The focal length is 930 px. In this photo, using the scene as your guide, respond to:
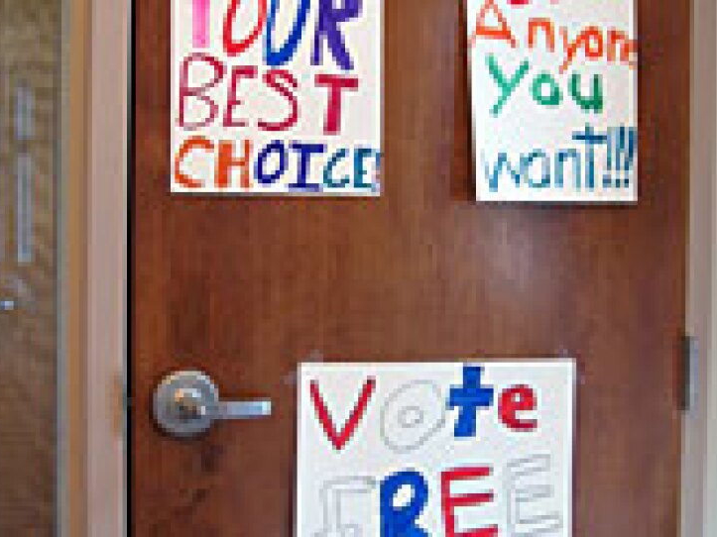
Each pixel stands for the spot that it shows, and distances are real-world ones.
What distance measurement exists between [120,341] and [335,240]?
1.01 feet

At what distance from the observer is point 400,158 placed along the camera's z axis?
1.25 metres

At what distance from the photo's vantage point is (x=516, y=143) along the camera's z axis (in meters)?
1.27

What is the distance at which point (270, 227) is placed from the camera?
4.01 feet

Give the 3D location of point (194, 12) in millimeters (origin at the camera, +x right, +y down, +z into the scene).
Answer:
(-209, -327, 1187)

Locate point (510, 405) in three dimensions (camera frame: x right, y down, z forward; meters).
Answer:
(0.21, 0.19, 1.29)

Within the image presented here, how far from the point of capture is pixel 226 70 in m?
1.20

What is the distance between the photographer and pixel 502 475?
50.7 inches

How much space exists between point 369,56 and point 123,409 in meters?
0.56

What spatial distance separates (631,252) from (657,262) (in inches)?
1.7

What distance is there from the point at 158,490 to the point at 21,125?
0.52 metres

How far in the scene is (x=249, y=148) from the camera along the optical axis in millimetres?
1205

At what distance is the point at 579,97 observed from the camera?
4.22 feet

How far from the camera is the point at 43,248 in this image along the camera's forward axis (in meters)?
1.24

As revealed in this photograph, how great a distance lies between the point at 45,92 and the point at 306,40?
355 millimetres

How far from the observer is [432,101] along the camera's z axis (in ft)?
4.10

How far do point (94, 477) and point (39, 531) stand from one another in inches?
5.3

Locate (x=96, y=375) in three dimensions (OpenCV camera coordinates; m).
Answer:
(-0.33, 0.14, 1.18)
